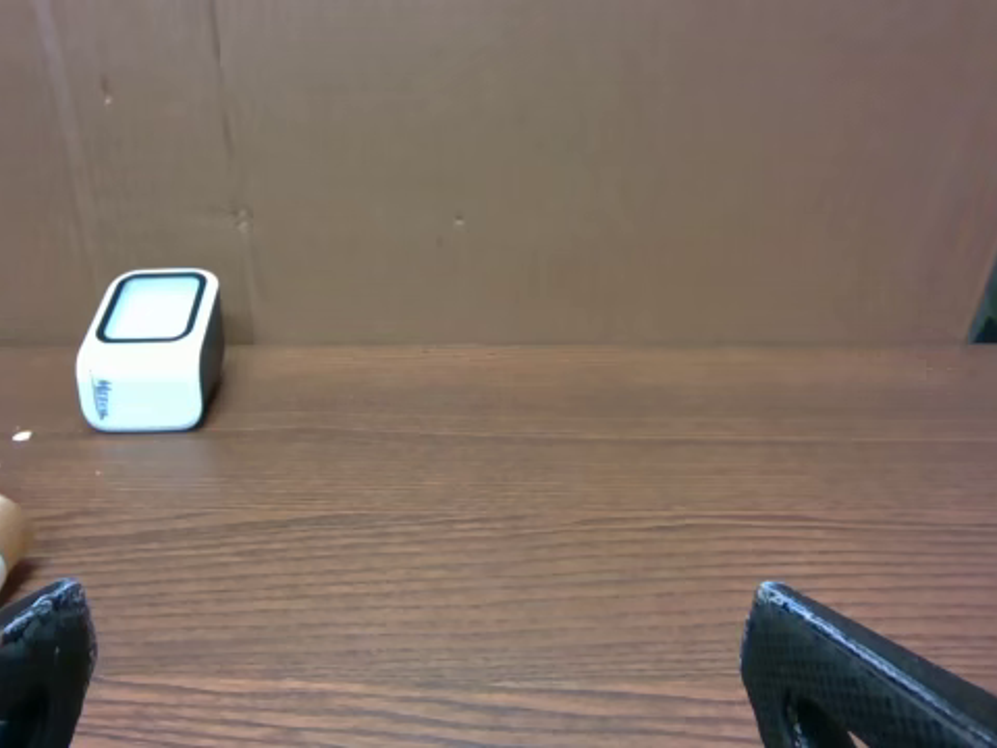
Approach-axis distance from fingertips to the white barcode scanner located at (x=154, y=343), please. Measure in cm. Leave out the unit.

38.3

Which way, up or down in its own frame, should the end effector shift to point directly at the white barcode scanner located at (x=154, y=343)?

down

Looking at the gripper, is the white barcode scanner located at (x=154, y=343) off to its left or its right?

left

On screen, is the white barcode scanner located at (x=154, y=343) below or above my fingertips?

above

